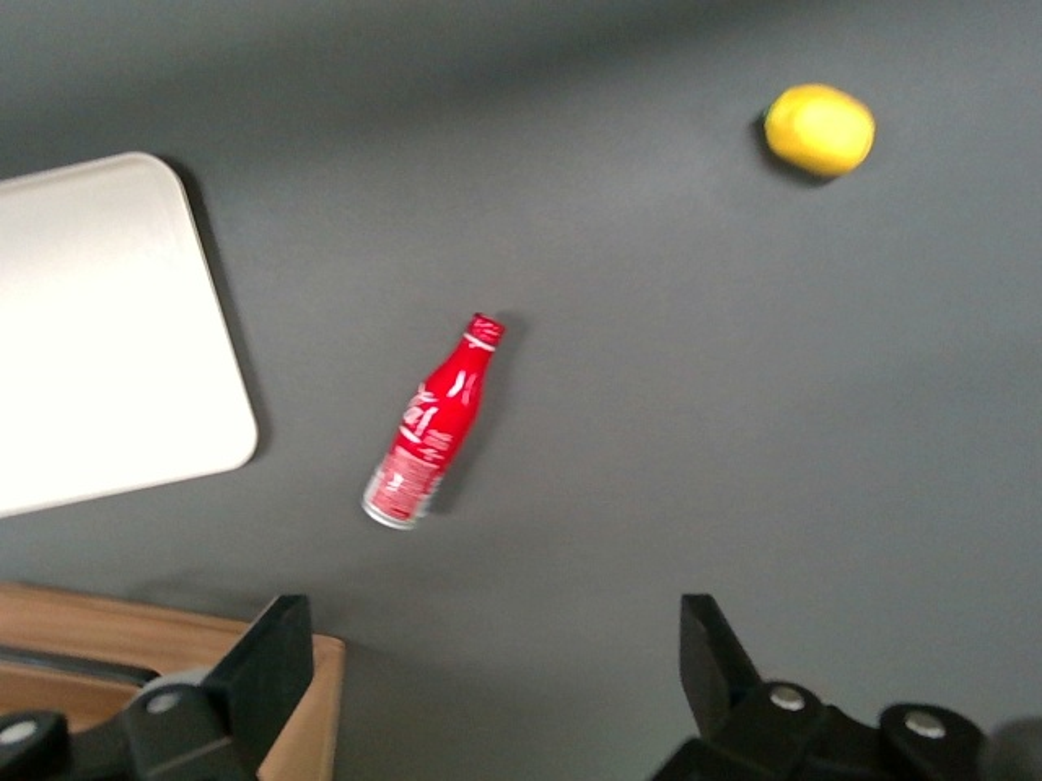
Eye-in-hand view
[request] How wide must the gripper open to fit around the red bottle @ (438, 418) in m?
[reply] To grasp the red bottle @ (438, 418), the gripper must open about 0.048 m.
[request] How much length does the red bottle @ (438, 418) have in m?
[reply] The maximum extent of the red bottle @ (438, 418) is roughly 0.185 m.
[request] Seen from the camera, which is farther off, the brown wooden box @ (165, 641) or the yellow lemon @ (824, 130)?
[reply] For the brown wooden box @ (165, 641) versus the yellow lemon @ (824, 130), the deeper object is the brown wooden box.
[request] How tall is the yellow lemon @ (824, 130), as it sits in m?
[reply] The yellow lemon @ (824, 130) rises 0.041 m from the tabletop.
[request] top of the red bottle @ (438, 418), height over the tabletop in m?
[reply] Measured up from the tabletop, the highest point of the red bottle @ (438, 418) is at 0.051 m.
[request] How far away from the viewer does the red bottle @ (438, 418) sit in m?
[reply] The photo places the red bottle @ (438, 418) at a depth of 0.481 m.
